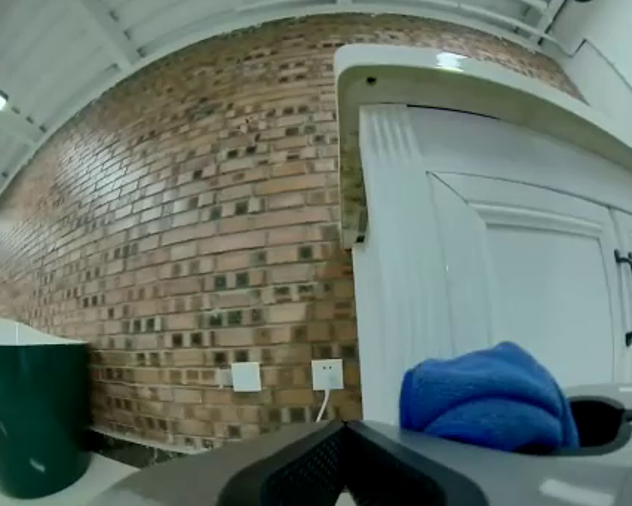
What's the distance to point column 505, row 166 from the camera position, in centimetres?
18.8 cm

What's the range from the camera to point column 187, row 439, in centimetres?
53.2 cm

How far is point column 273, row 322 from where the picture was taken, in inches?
24.5 in

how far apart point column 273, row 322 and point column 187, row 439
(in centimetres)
52.2 cm

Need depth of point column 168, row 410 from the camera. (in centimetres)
57.3 cm

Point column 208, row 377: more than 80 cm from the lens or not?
No

